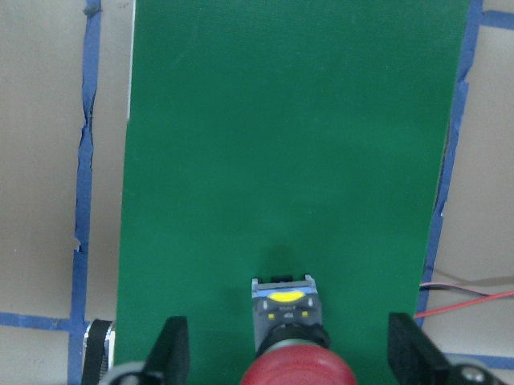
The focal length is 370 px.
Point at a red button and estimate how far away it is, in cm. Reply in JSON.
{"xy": [297, 364], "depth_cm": 13.6}
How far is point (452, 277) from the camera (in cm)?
25.9
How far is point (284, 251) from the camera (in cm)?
18.0
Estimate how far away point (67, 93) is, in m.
0.24
